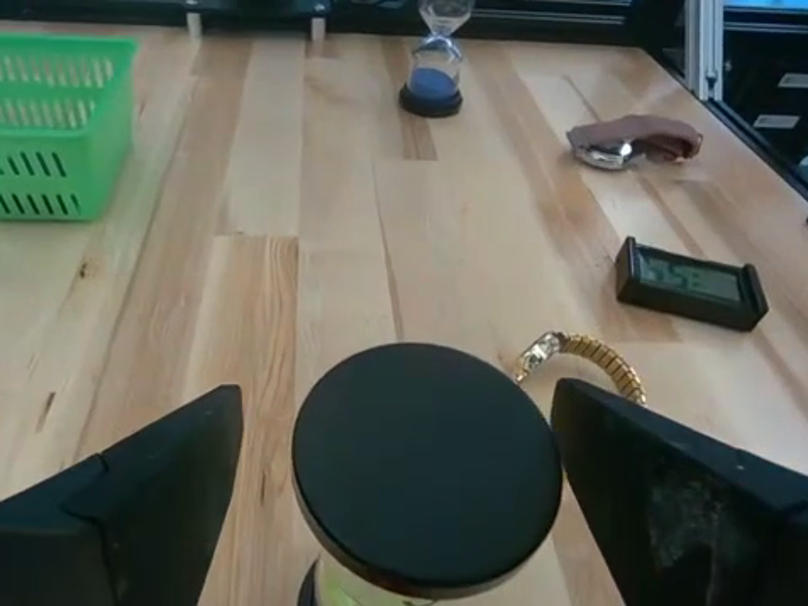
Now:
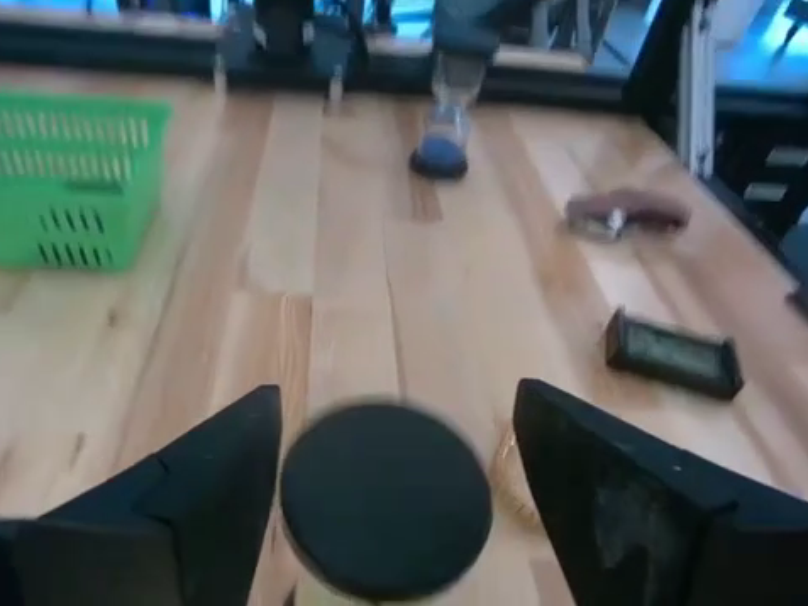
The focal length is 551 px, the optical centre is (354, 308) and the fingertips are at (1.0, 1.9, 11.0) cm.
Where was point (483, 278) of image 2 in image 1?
[482, 214]
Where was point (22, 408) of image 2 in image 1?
out of view
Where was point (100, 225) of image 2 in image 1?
[62, 170]
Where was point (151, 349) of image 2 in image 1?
[125, 301]
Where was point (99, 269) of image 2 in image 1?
[66, 218]
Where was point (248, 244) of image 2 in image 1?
[228, 188]
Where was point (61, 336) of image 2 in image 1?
[27, 289]
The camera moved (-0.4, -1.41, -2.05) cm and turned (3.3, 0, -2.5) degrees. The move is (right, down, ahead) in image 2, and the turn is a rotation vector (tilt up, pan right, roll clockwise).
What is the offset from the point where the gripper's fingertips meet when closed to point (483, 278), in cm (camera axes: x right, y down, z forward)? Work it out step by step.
Same point in image 1: (482, 214)
Lens distortion: small
Without the rotation = (482, 214) rotated by (-3.3, 0, 2.5) degrees = (484, 252)
Disparity in y = 252 - 278 = -26 px
Pixels from centre = 252 - 308 = -56 px
Depth = (focal length * move down - pixels from centre * move ahead) / disparity = (551 * (-1.41) - (-56) * (-2.05)) / (-26) = (-776.91 - 114.8) / (-26) = -891.71 / (-26) = 34.3 cm
Right of the camera = (x - centre x) * depth / focal length = (483 - 354) * 34.3 / 551 = 8.0 cm
Down from the camera = (y - centre y) * depth / focal length = (278 - 308) * 34.3 / 551 = -1.9 cm
From the fingertips = (right, down, depth) - fingertips = (8.0, -1.9, 34.3) - (1.0, 1.9, 11.0) = (7.0, -3.8, 23.3) cm
If I closed now, would that point be between the fingertips? no
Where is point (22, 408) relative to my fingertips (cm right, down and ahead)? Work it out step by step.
Same point in image 1: out of view, so can't triangulate
Depth: about 23.8 cm
Right of the camera: about -14.5 cm
Down from the camera: about 4.4 cm
From the fingertips = (right, down, depth) - fingertips = (-14.5, 4.4, 23.8) - (1.0, 1.9, 11.0) = (-15.5, 2.5, 12.8) cm
If I closed now, would that point be between the fingertips? no
